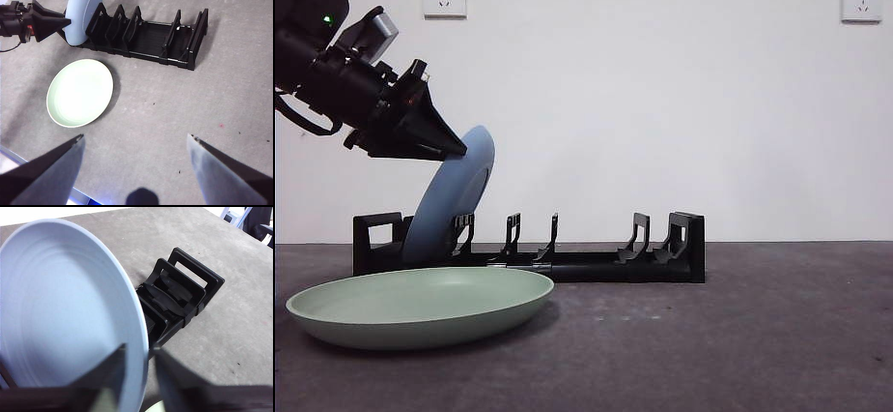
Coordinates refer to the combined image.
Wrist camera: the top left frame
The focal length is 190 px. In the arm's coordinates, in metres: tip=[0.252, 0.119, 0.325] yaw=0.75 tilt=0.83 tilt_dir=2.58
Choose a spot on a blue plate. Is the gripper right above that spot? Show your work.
Blue plate: at (80, 19)
Where the gripper would land: (176, 172)
Offset right in the image: about -0.197 m
Offset up in the image: about 0.343 m
Image right, in the arm's axes = (cos(yaw), sin(yaw)) = (cos(0.75), sin(0.75)) = (0.732, 0.682)
Image up, in the arm's axes = (-sin(yaw), cos(yaw)) = (-0.682, 0.732)
Move = offset right * image right + offset up * image up = -0.197 * (0.732, 0.682) + 0.343 * (-0.682, 0.732) = (-0.378, 0.117) m
Goal = tip + move = (0.252, 0.119) + (-0.378, 0.117) = (-0.126, 0.236) m
Length of the move = sqrt((-0.378)^2 + 0.117^2) = 0.396 m
Lined up (within 0.02 m)? 0.396 >= 0.02, so no
